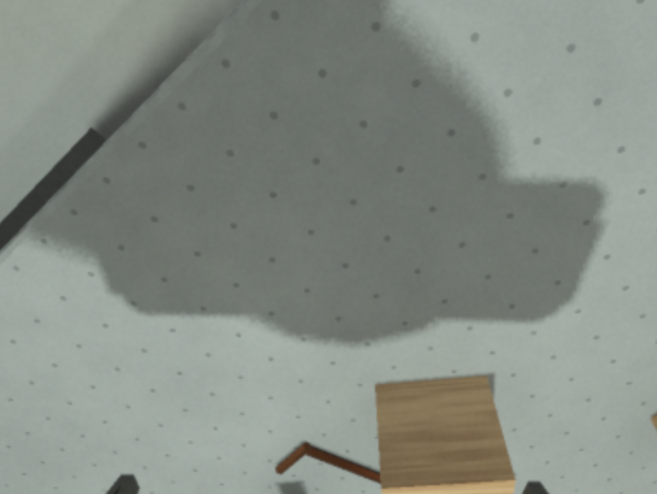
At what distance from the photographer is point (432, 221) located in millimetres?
157

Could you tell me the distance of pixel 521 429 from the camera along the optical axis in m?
0.22

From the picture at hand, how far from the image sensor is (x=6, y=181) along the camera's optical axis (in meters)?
1.04

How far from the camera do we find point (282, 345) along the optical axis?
0.626ft

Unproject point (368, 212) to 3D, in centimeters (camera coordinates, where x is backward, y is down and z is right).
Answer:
(-15.6, -1.0, 1.3)

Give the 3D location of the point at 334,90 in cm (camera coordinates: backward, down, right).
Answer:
(-13.6, -4.0, 0.2)

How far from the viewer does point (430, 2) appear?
12.3 centimetres

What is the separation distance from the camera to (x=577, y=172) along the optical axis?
14.7 centimetres

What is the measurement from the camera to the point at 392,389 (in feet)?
0.65

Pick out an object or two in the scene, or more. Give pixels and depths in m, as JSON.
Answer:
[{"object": "hex key", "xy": [329, 460], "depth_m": 0.229}, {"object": "cube", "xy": [442, 462], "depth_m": 0.171}]

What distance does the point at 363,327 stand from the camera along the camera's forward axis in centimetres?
18.5
